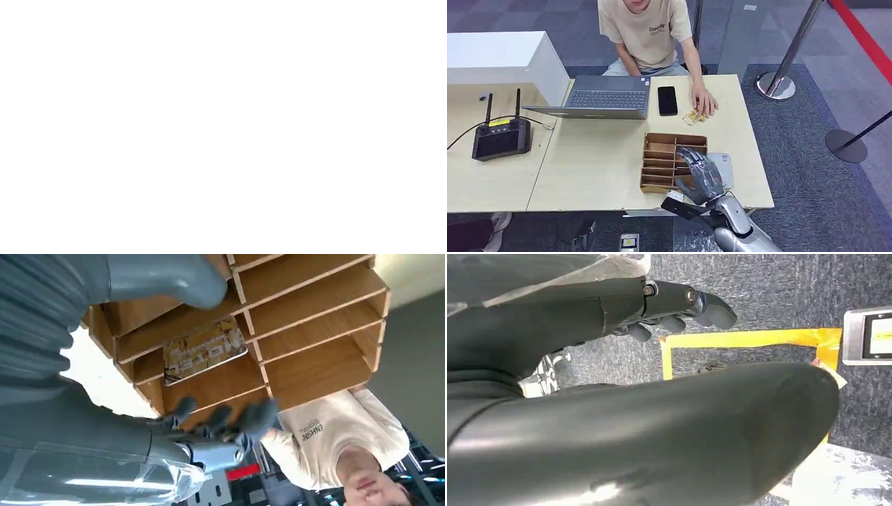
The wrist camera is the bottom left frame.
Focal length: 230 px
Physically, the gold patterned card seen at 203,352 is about 0.054 m in length.
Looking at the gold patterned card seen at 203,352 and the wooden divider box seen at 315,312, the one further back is the wooden divider box.
